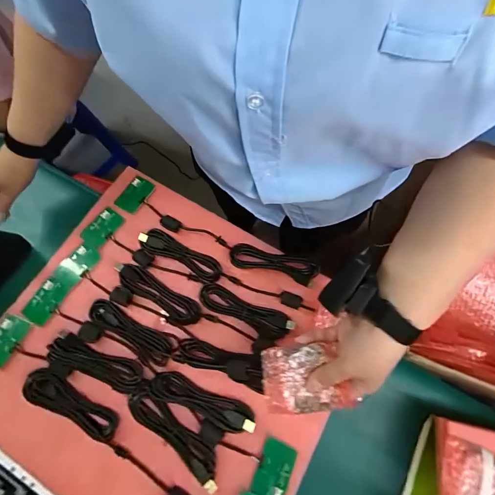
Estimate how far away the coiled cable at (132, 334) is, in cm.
48.1
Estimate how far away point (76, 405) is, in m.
0.429
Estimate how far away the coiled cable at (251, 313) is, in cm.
48.4
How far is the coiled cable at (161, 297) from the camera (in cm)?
49.5
